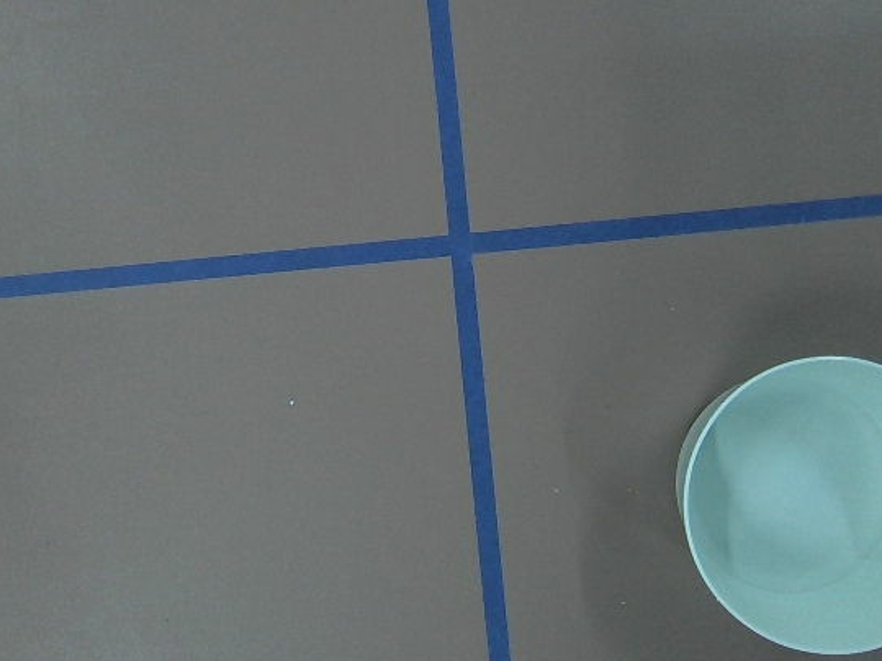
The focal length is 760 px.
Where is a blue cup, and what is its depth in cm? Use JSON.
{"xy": [802, 468], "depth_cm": 35.0}
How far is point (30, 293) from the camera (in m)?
0.364
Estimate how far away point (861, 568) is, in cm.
34.6
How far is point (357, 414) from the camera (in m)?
0.359
